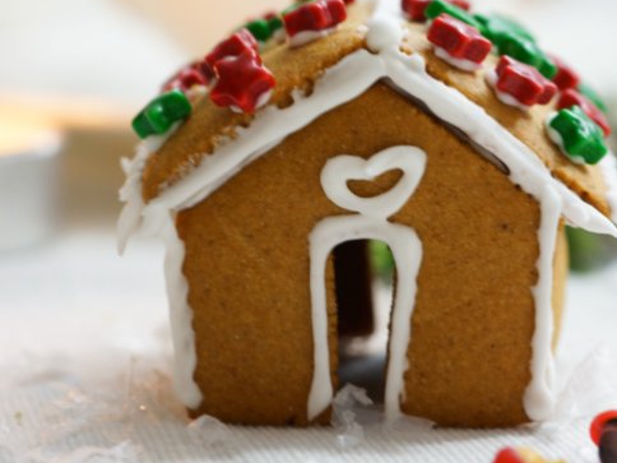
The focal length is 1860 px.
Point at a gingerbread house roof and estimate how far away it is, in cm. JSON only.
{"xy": [342, 83], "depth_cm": 27.7}
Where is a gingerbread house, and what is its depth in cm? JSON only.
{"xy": [361, 175], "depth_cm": 27.8}
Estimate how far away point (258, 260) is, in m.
0.286
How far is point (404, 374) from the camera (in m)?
0.290
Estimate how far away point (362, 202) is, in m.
0.281
